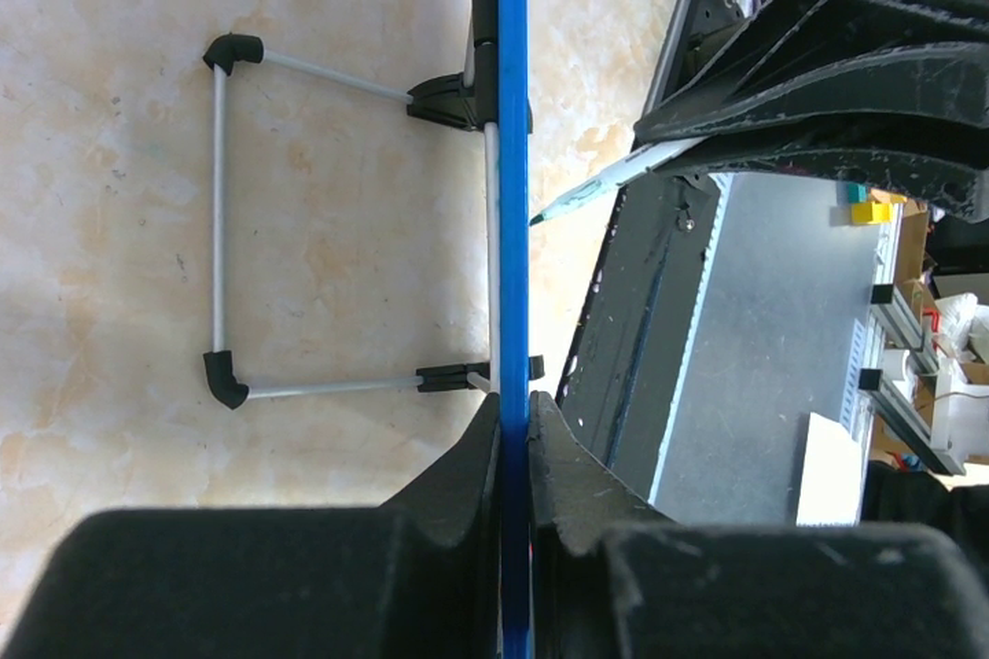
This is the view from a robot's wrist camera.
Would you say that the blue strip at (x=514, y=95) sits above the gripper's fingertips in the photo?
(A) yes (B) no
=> (A)
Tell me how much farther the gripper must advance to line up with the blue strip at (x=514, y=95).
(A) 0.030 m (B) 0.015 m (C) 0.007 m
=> (A)
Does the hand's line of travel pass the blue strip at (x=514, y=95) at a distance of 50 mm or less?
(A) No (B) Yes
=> (A)
